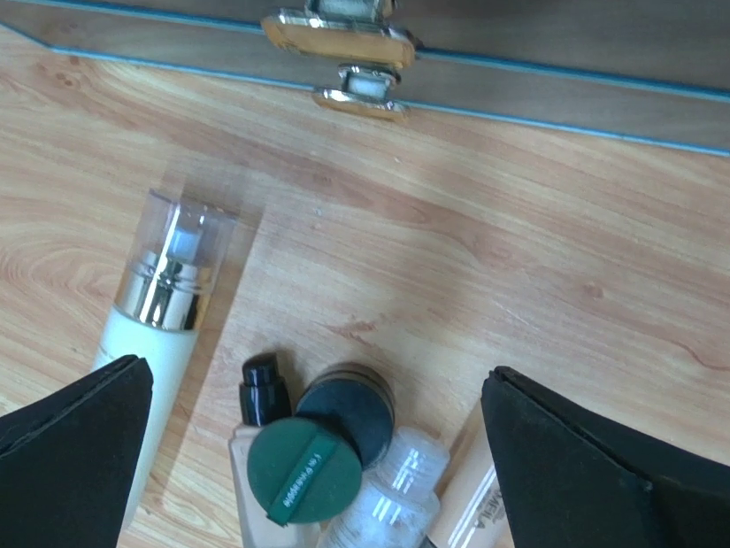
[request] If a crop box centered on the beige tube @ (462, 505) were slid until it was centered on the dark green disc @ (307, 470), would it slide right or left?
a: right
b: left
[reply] b
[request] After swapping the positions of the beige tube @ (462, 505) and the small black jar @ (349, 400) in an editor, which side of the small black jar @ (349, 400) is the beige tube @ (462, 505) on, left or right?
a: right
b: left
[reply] b
